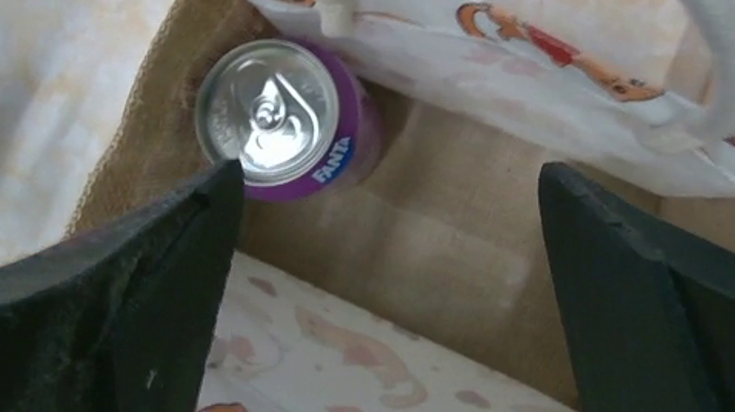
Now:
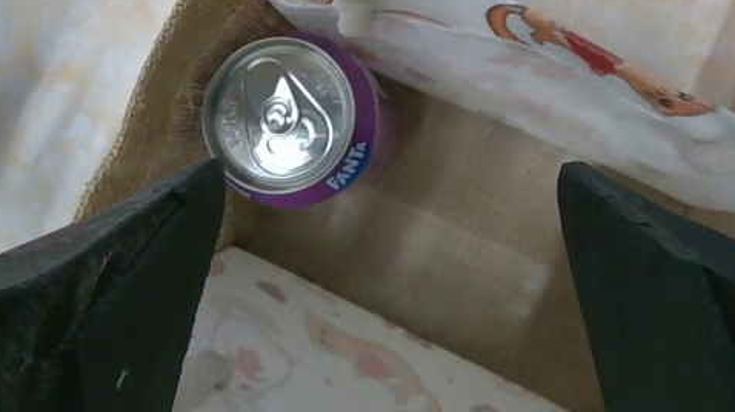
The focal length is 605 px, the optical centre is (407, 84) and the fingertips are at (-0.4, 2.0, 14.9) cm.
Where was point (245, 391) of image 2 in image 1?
[238, 371]
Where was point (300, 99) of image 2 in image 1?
[287, 97]
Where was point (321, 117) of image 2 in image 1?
[307, 113]
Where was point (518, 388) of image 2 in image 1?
[502, 376]
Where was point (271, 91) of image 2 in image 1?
[259, 90]
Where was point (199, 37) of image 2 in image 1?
[191, 40]
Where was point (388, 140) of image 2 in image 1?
[371, 138]
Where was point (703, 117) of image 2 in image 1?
[654, 102]
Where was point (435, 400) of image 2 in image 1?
[421, 385]
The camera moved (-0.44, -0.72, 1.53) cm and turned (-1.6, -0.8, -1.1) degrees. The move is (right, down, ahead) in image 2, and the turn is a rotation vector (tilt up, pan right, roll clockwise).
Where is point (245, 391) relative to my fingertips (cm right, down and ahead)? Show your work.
Match in image 1: (238, 371)
Lens distortion: small
With the camera's turn undone = (238, 371) rotated by (1.6, 0.8, 1.1) degrees = (244, 346)
Parallax in y = 346 − 391 = -45 px
Pixels from centre = 346 − 84 = 262 px
Depth = (focal length × move down − pixels from centre × move ahead) / parallax = (605 × (-0.72) − 262 × 1.53) / (-45) = (-435.6 − 400.86) / (-45) = -836.46 / (-45) = 18.6 cm
Right of the camera = (x − centre x) × depth / focal length = (245 − 407) × 18.6 / 605 = -5.0 cm
Down from the camera = (y − centre y) × depth / focal length = (391 − 84) × 18.6 / 605 = 9.4 cm
From the fingertips = (right, down, depth) − fingertips = (-5.0, 9.4, 18.6) − (-0.4, 2.0, 14.9) = (-4.6, 7.4, 3.7) cm
Would closing now pinch that exact spot? no
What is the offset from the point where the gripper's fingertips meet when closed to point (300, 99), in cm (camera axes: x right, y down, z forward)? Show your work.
Match in image 1: (287, 97)
Lens distortion: small
With the camera's turn undone = (287, 97) rotated by (1.6, 0.8, 1.1) degrees = (296, 78)
Parallax in y = 78 − 99 = -21 px
Pixels from centre = 78 − 84 = -6 px
Depth = (focal length × move down − pixels from centre × move ahead) / parallax = (605 × (-0.72) − (-6) × 1.53) / (-21) = (-435.6 − (-9.18)) / (-21) = -426.42 / (-21) = 20.3 cm
Right of the camera = (x − centre x) × depth / focal length = (300 − 407) × 20.3 / 605 = -3.6 cm
Down from the camera = (y − centre y) × depth / focal length = (99 − 84) × 20.3 / 605 = 0.5 cm
From the fingertips = (right, down, depth) − fingertips = (-3.6, 0.5, 20.3) − (-0.4, 2.0, 14.9) = (-3.2, -1.5, 5.4) cm
Would closing now pinch that exact spot? no
